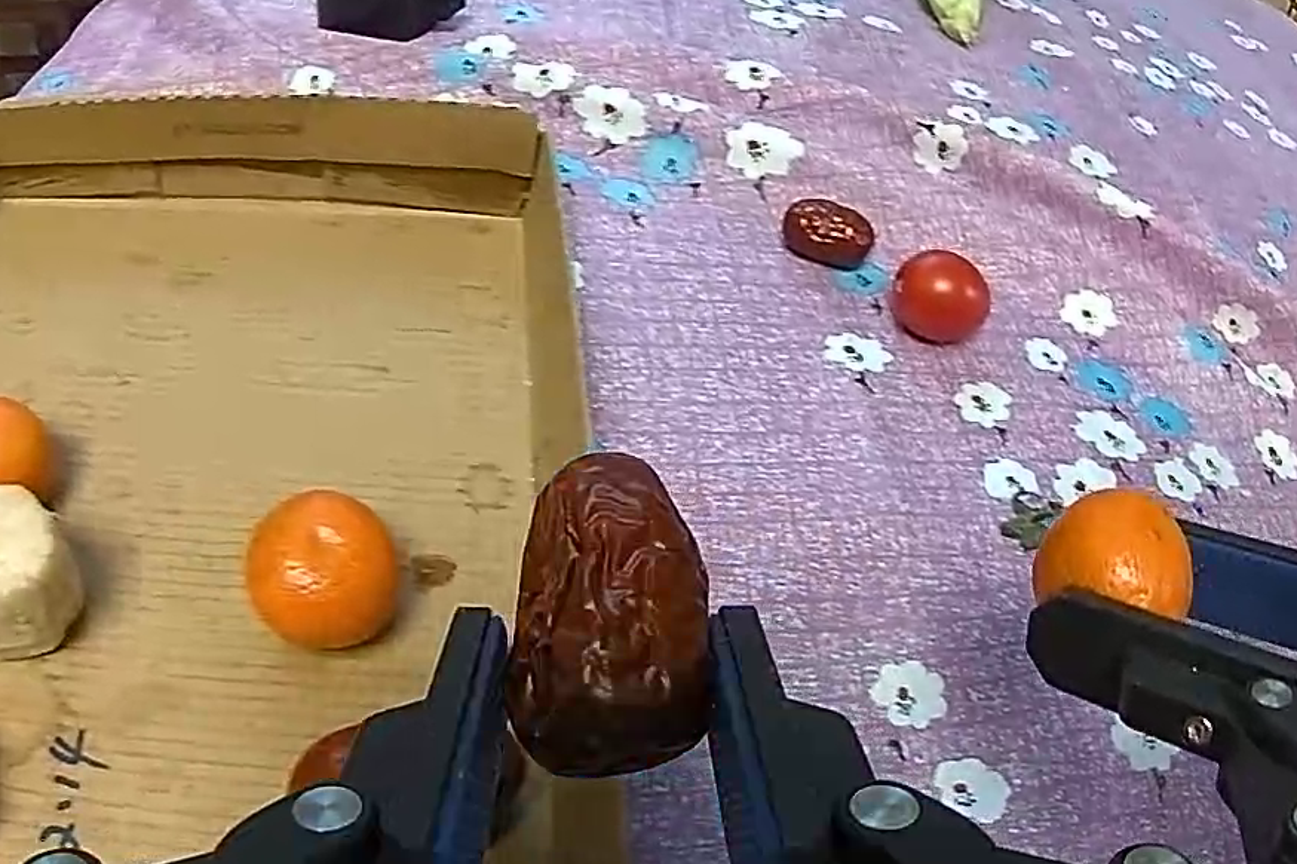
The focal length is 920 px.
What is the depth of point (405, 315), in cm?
26.3
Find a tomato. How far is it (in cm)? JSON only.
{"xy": [940, 299], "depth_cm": 27.3}
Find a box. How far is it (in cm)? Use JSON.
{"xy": [239, 305], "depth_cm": 25.4}
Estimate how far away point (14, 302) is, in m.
0.240
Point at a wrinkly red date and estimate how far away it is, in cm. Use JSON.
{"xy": [610, 673], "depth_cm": 10.4}
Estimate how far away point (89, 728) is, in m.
0.167
